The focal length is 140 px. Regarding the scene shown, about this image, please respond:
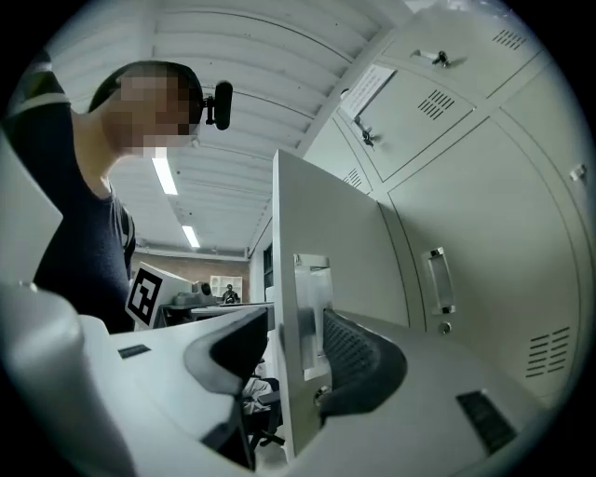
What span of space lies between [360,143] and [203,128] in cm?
180.1

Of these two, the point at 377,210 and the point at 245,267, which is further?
the point at 245,267

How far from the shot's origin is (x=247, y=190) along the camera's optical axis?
2.232 metres

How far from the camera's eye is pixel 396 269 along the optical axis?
22.7cm

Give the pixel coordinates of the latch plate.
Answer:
(312, 306)

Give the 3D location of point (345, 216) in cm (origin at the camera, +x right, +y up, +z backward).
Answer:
(6.8, 3.3, -18.6)

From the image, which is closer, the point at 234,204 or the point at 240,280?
the point at 234,204

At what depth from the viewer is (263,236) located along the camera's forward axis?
331.9cm

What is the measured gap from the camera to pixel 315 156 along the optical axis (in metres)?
0.567

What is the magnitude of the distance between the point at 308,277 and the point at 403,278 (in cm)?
22.5

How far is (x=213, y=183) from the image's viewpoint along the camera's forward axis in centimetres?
195.5

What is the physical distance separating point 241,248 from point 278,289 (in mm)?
4809

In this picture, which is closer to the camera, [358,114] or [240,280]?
[358,114]

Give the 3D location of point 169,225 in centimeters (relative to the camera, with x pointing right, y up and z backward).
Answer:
(-306.4, 35.2, -270.5)

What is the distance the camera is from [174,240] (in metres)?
3.364

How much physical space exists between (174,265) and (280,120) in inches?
193.29

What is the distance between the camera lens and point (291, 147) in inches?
63.48

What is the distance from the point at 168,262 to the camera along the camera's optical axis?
3.600 m
